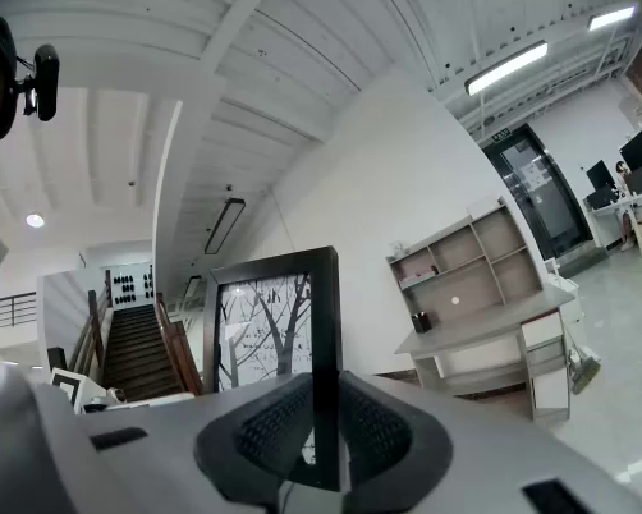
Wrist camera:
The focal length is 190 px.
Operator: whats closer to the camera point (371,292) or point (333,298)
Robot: point (333,298)
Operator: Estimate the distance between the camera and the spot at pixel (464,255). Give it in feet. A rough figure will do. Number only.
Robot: 4
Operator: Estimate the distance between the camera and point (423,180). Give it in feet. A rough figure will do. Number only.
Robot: 4
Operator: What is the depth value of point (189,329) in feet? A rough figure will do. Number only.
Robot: 17
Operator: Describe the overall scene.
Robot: This is a wide-angle, tilted view of a bright indoor space with white walls and a white beamed ceiling. A dark-framed picture of bare trees is near the gripper, with a flight of stairs to the left and a desk with open shelving to the right. Farther back on the right are a dark-framed glass door and a workstation with monitors.
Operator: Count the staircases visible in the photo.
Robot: There is one staircase.
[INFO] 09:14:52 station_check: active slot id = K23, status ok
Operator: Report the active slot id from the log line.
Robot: K23
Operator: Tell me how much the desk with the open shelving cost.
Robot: Can't tell from the photo.
